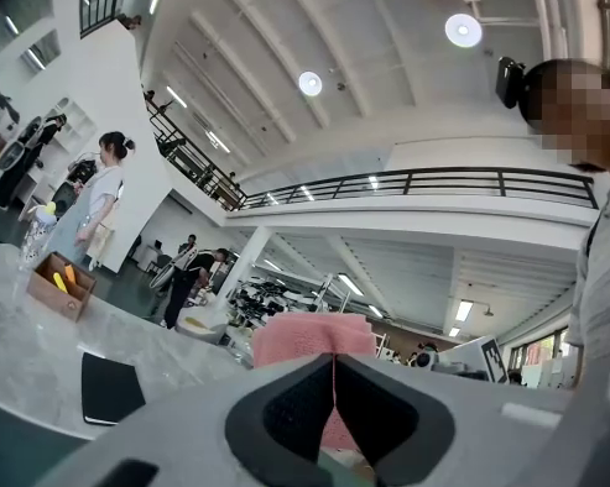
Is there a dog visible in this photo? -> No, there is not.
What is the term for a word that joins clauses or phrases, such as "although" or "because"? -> Such a word is called a conjunction.
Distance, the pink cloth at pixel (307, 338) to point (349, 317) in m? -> 0.04 m
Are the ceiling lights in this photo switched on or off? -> The ceiling lights are switched on.
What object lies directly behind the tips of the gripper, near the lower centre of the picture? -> A pink cloth
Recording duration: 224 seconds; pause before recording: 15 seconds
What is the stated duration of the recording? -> The stated duration of the recording is 224 seconds.
